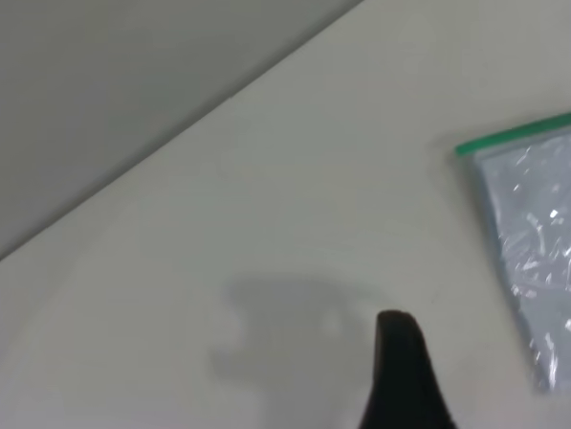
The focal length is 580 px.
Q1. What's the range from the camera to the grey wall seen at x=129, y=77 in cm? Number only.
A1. 46.1

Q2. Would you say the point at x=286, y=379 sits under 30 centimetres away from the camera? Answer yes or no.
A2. No.

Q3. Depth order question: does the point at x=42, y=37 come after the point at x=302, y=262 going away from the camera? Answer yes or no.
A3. No.

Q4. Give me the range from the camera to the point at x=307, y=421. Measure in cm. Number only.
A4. 49.9

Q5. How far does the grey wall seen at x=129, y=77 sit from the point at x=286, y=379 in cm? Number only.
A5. 28.1

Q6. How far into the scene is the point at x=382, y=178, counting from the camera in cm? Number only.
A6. 54.3

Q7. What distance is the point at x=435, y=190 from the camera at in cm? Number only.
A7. 54.3

